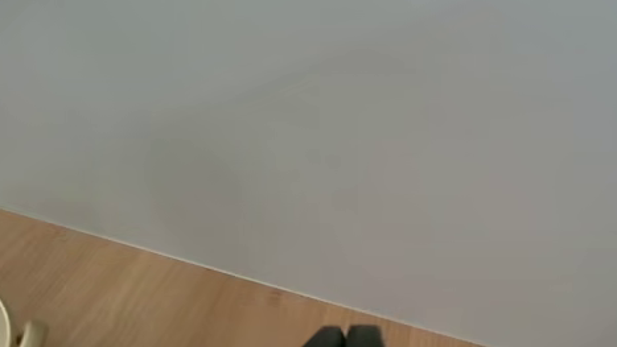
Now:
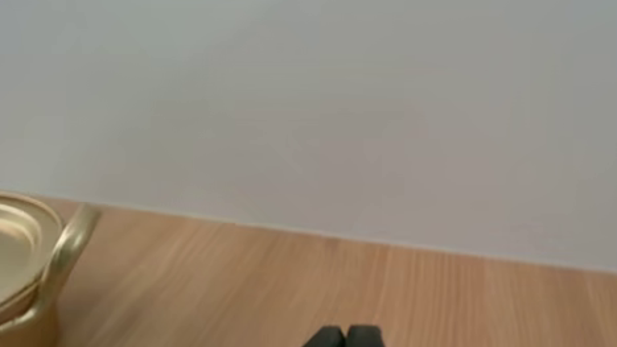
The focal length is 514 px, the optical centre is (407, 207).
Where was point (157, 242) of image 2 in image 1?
[108, 279]
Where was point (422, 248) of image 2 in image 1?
[357, 309]
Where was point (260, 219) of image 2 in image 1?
[209, 261]
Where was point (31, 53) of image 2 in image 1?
out of view
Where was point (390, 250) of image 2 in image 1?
[327, 308]
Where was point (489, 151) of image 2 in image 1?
[427, 252]
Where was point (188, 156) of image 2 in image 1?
[140, 201]
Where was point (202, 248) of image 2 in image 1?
[151, 293]
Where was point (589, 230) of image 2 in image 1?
[508, 323]
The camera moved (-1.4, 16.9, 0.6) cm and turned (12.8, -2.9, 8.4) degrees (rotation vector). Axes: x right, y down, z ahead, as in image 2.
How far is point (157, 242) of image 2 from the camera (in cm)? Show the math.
Same point in image 1: (108, 279)
Lens distortion: small
With the camera's turn undone = (108, 279) rotated by (-12.8, 2.9, -8.4) degrees = (146, 442)
Parallax in y = 442 - 242 = 200 px
Pixels from centre = 442 - 207 = 235 px
Depth = (focal length * move down - pixels from centre * move ahead) / parallax = (514 * 16.9 - 235 * 0.6) / 200 = (8686.6 - 141) / 200 = 8545.6 / 200 = 42.7 cm
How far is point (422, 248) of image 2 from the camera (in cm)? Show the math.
Same point in image 1: (357, 309)
Lens distortion: small
With the camera's turn undone = (357, 309) rotated by (-12.8, 2.9, -8.4) degrees = (406, 440)
Parallax in y = 440 - 248 = 192 px
Pixels from centre = 440 - 207 = 233 px
Depth = (focal length * move down - pixels from centre * move ahead) / parallax = (514 * 16.9 - 233 * 0.6) / 192 = (8686.6 - 139.8) / 192 = 8546.8 / 192 = 44.5 cm
